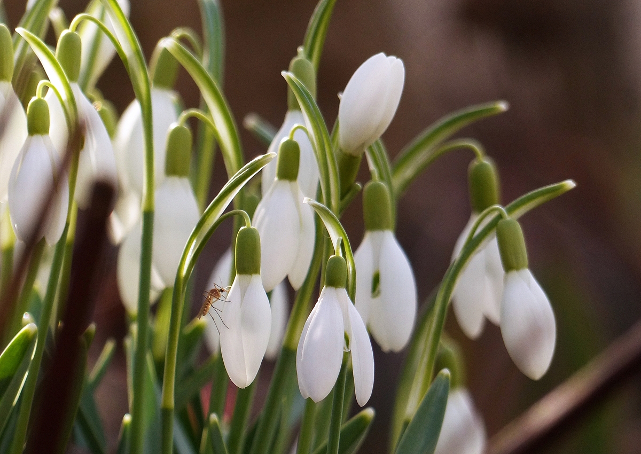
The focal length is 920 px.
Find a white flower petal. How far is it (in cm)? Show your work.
Position in the image: (92, 151)
Endpoints: (76, 83), (88, 204)
Span in the image = sqrt((88 - 76)**2 + (204 - 83)**2) = 122 px
True span ~ 1.9 cm
Depth = focal length * true span / span in the image = 920 * 1.9 / 122 = 14.3 cm
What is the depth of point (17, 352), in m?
0.14
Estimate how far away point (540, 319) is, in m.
0.14
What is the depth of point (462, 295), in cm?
16.7
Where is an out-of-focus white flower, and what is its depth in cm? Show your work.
Position in the image: (88, 119)
Endpoints: (61, 34), (87, 205)
Span in the image = sqrt((87 - 61)**2 + (205 - 34)**2) = 173 px
True span ~ 2.7 cm
Depth = focal length * true span / span in the image = 920 * 2.7 / 173 = 14.4 cm
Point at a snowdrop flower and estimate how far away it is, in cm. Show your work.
Position in the image: (483, 263)
Endpoints: (474, 338), (484, 157)
Span in the image = sqrt((484 - 474)**2 + (338 - 157)**2) = 181 px
True span ~ 3.3 cm
Depth = focal length * true span / span in the image = 920 * 3.3 / 181 = 16.8 cm
